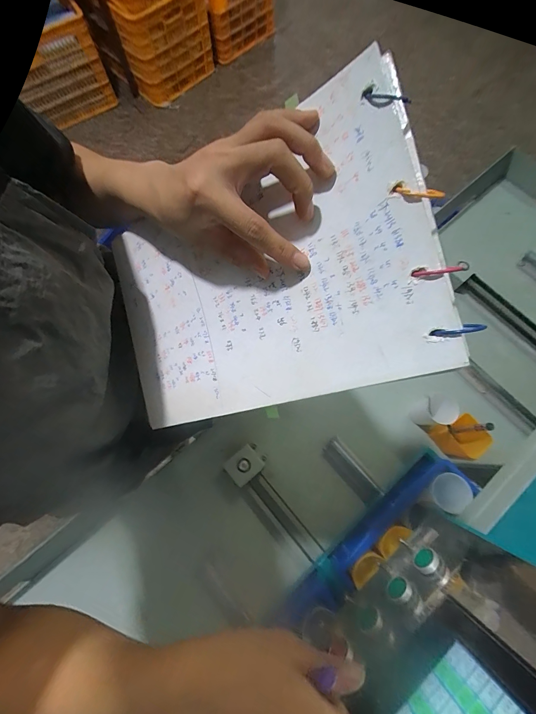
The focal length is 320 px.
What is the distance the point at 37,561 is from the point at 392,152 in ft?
2.433

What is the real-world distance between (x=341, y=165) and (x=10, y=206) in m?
0.212

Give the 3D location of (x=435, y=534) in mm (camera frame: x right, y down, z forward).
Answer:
(202, 215, 387)

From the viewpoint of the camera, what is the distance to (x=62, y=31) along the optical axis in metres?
1.402

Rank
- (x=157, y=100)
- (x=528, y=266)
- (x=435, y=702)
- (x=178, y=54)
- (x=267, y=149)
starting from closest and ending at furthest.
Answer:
1. (x=267, y=149)
2. (x=435, y=702)
3. (x=528, y=266)
4. (x=178, y=54)
5. (x=157, y=100)

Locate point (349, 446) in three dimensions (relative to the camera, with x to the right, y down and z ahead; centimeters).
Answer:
(18.1, 19.9, 70.8)

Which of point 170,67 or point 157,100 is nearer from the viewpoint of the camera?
point 170,67

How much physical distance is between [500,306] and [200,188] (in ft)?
2.774

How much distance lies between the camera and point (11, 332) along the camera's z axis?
0.199m

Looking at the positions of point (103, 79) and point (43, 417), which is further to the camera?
point (103, 79)

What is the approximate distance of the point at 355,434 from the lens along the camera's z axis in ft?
2.313

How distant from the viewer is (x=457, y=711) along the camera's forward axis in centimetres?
23.6

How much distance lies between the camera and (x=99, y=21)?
144.1 centimetres

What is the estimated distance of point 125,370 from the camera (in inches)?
13.11

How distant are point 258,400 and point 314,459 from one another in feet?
1.653

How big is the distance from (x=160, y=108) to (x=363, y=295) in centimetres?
197.0

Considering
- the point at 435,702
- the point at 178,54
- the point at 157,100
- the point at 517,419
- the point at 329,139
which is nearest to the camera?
the point at 329,139

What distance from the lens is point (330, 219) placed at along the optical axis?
0.723 ft

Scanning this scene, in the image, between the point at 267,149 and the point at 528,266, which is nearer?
the point at 267,149

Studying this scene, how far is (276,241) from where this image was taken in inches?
8.58

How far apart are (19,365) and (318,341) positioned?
0.199m

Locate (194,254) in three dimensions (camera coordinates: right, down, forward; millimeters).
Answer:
(-66, -93, 289)

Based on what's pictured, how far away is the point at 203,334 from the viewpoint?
293 millimetres
